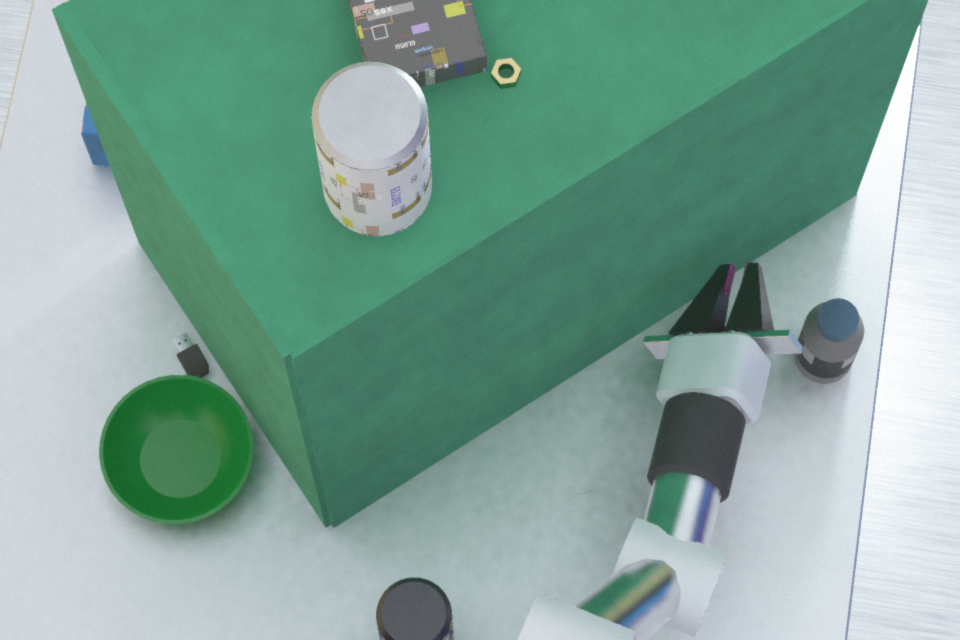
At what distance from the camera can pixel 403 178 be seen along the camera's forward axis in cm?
158.1

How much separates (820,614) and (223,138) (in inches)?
25.10

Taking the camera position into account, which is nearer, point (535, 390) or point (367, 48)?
point (367, 48)

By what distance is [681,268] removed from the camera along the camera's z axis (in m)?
2.013

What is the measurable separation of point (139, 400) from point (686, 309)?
417mm

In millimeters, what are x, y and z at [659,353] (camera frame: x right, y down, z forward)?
(132, 25, 2025)

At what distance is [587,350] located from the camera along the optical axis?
2057 millimetres

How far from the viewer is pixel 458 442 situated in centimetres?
206.5

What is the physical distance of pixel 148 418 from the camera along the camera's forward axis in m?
2.080

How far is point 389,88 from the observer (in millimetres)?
1562

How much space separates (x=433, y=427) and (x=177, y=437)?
22.0 centimetres

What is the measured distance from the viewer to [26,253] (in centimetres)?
213.1

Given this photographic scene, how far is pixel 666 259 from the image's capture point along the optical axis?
1964 mm

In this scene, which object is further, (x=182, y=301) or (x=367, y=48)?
(x=182, y=301)

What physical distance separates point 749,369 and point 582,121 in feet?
1.105

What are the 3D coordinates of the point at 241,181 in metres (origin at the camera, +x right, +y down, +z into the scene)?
(-0.145, -0.084, 1.676)
